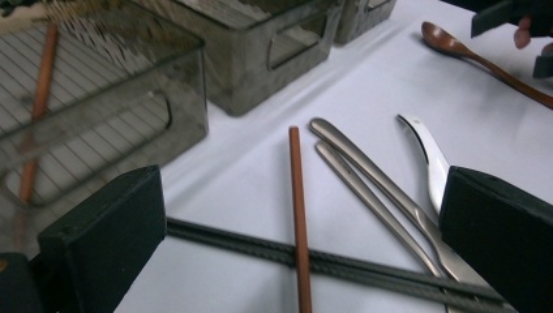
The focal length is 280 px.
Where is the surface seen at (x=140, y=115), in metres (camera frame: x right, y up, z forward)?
(-0.107, 0.032, 0.223)

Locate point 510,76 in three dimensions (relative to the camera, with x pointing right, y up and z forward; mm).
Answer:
(274, 93, 326)

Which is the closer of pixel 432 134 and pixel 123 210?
pixel 123 210

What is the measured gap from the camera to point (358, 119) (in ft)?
0.841

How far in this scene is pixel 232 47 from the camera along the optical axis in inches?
7.39

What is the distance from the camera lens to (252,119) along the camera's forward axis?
24.0 centimetres

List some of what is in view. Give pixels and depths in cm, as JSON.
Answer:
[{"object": "brown chopstick", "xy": [298, 176], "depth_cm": 19.2}, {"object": "wooden spoon", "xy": [455, 50], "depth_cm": 34.6}]

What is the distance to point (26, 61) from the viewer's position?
0.822ft

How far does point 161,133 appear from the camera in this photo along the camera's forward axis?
17.5cm

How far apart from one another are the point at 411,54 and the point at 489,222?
338 millimetres

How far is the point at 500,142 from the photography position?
259 mm

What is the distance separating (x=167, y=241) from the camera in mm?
164

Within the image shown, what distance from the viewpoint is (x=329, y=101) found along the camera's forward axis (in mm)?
269

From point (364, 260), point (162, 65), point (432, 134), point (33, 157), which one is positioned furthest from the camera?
point (432, 134)

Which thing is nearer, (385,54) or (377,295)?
(377,295)

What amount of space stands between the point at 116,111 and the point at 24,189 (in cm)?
9.0

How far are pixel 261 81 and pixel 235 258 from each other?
5.47 inches

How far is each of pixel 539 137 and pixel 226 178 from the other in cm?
30.0
